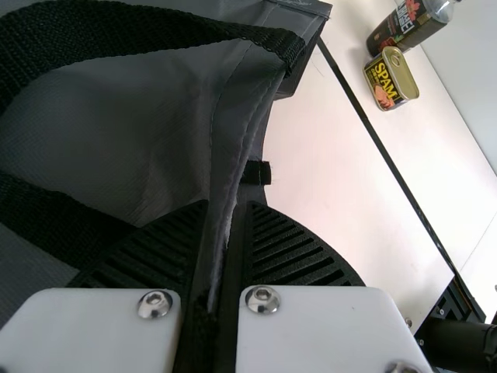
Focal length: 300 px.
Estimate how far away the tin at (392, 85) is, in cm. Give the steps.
Physical span ≈ 8.4 cm
Opposite edges: (379, 55), (401, 104)
Span in the image = sqrt((401 - 379)^2 + (104 - 55)^2) = 54 px
Depth = focal length * physical span / span in the image = 300 * 8.4 / 54 = 46.7 cm
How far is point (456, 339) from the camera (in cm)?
37.4
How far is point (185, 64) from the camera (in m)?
0.243
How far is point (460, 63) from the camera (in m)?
0.591
